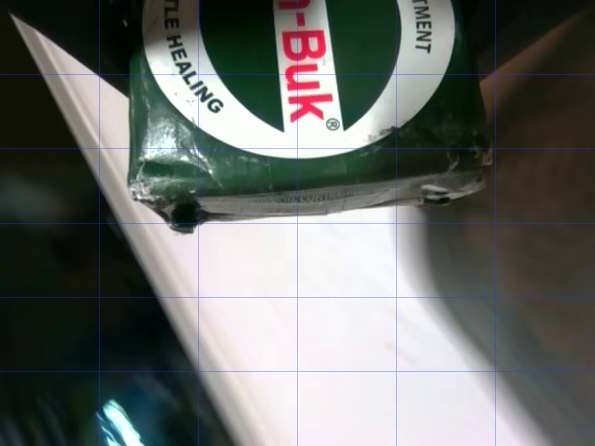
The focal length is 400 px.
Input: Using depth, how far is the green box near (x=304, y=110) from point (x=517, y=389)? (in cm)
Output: 53.1cm
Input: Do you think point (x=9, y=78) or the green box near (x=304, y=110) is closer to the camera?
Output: the green box near (x=304, y=110)
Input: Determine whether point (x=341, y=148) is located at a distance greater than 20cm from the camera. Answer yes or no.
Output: no
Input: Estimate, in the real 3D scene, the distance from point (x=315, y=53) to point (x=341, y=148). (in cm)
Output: 1.7cm
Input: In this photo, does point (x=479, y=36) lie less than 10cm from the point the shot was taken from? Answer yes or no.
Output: yes
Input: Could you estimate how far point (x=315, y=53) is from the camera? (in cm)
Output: 6.8cm
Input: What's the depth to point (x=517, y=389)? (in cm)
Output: 47.4cm
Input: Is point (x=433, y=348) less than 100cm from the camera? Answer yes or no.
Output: yes
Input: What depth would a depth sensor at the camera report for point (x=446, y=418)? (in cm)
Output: 45.9cm
